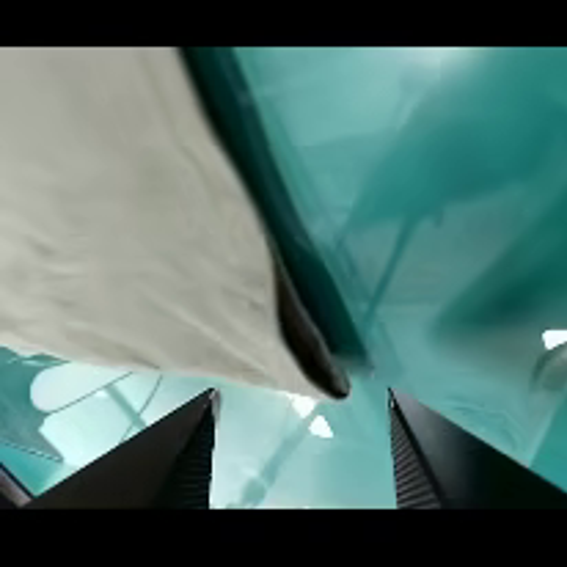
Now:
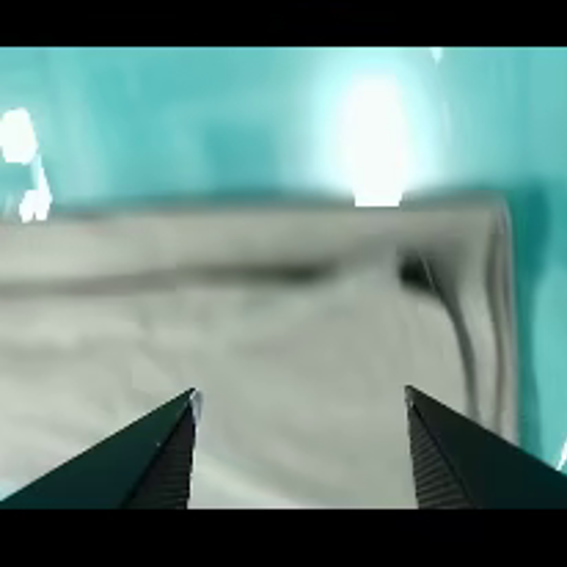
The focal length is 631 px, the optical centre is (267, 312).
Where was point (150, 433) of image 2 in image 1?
on the gripper
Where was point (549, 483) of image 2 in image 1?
on the gripper
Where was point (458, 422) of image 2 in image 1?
on the gripper
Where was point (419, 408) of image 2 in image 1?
on the gripper
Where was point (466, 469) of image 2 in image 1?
on the gripper
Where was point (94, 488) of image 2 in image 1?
on the gripper
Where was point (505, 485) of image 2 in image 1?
on the gripper
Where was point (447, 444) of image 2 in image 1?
on the gripper
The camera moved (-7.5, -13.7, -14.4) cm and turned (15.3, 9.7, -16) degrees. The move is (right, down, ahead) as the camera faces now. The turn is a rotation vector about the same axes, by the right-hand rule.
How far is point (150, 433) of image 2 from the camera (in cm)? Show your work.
Match in image 1: it moves with the camera, so can't triangulate
Depth by eye ≈ 13.6 cm
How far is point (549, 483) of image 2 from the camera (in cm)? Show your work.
Match in image 1: it moves with the camera, so can't triangulate
Depth by eye ≈ 11.0 cm
